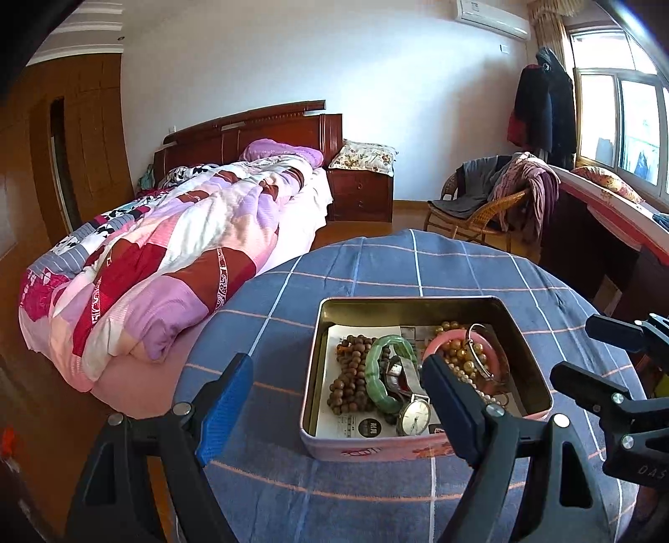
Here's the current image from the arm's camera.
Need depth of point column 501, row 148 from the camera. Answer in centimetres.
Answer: Around 183.3 cm.
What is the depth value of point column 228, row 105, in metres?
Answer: Around 1.852 m.
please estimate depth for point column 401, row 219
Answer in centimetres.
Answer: Around 213.1 cm.
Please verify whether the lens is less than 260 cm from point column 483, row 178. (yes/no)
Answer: Yes.
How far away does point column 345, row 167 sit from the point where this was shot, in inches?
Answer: Around 73.0 in.
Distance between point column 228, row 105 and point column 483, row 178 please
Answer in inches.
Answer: Around 90.4 in.
